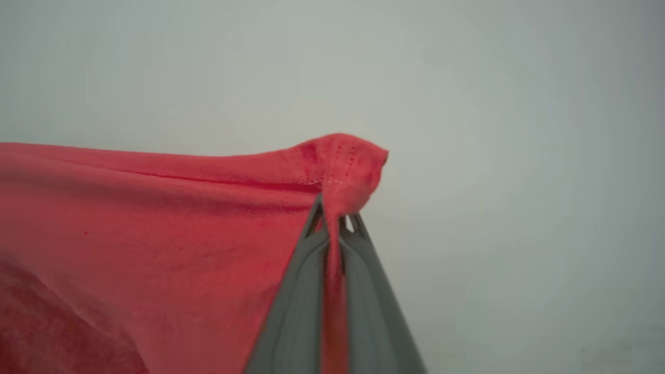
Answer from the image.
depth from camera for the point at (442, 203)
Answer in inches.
11.2
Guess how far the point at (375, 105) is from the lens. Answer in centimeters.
26.8
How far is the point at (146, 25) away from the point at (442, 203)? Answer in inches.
15.7
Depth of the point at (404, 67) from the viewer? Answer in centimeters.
25.7
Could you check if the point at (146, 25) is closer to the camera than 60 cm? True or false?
true
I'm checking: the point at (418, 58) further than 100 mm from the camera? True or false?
true
